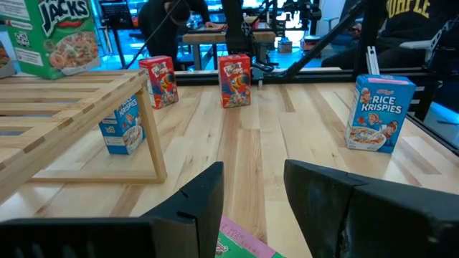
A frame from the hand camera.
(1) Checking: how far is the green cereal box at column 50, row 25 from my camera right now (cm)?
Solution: ~23.4 centimeters
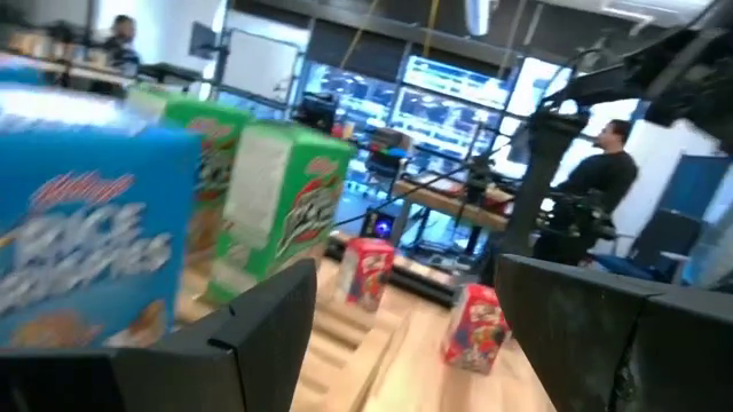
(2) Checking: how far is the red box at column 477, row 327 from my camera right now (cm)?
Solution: ~55.8 centimeters
